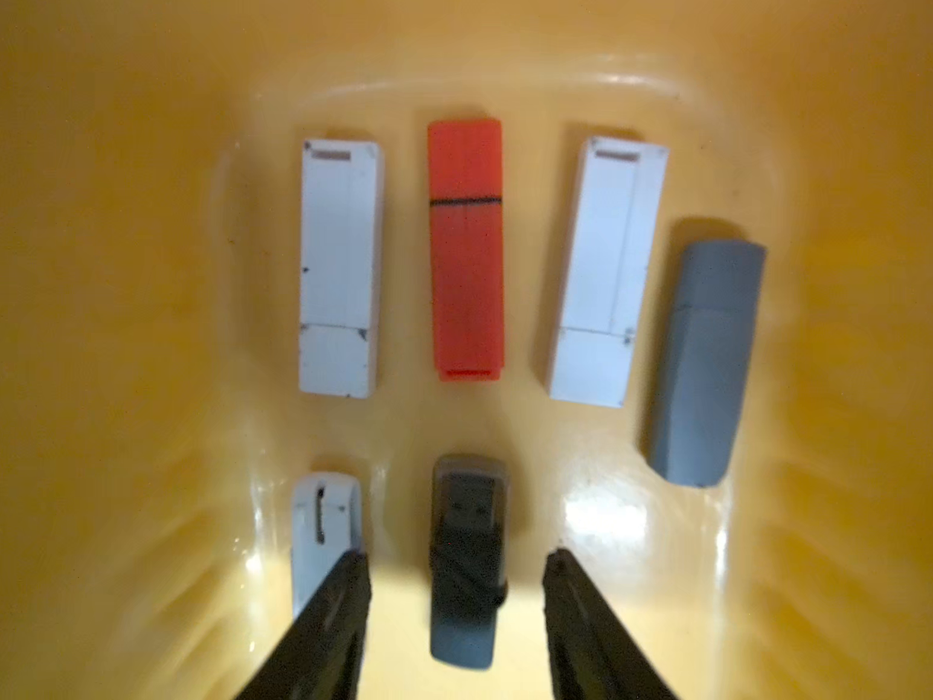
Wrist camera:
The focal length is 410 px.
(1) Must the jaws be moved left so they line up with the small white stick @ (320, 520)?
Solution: Yep
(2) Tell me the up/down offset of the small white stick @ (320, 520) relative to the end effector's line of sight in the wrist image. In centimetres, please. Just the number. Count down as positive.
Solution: -0.2
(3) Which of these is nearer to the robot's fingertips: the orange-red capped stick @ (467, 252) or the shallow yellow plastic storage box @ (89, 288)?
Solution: orange-red capped stick
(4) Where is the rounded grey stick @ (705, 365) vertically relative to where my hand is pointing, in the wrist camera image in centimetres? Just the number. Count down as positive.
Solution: -4.0
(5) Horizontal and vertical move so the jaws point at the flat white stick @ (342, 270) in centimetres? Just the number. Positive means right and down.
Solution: (-2.9, -5.9)
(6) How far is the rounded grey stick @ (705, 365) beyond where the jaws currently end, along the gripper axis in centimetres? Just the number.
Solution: 2.0
